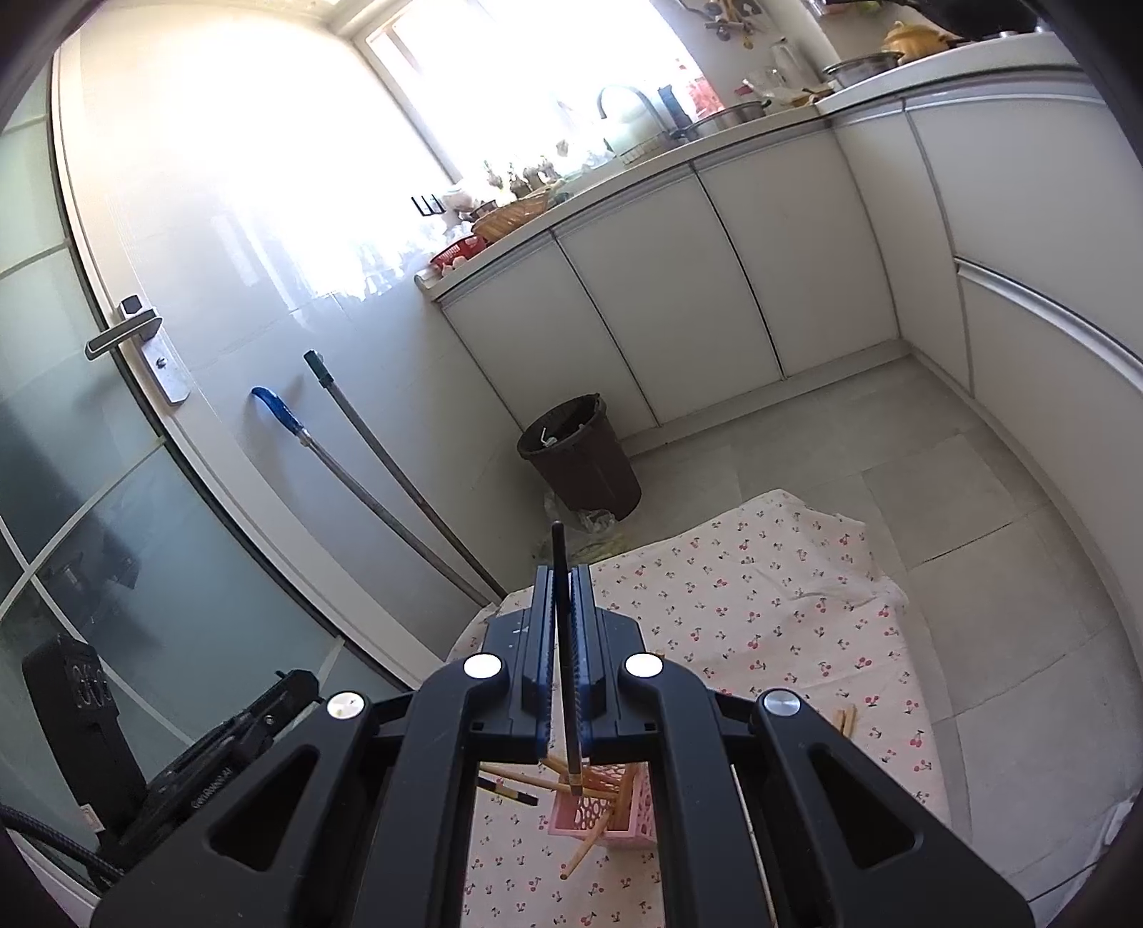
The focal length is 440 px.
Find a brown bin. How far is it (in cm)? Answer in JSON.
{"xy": [589, 472], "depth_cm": 110.8}
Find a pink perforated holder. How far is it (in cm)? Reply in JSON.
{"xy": [573, 813], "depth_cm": 29.8}
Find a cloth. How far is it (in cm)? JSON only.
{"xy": [771, 594], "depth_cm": 45.9}
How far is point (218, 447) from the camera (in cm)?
44.1
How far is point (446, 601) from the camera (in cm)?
87.6
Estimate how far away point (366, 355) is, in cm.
90.1
